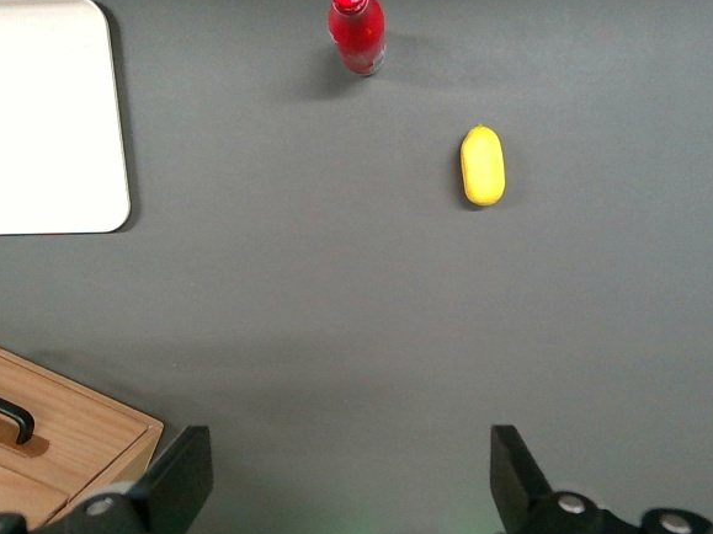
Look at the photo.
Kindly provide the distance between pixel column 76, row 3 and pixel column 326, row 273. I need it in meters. ~0.413 m.
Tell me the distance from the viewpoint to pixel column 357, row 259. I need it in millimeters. ~576 mm.
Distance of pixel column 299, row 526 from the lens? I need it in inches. ~25.6 in.
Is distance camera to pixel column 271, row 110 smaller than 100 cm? Yes.
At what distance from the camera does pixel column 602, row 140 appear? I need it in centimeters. ~53.4 cm.
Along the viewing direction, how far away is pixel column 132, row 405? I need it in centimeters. ~62.9 cm.
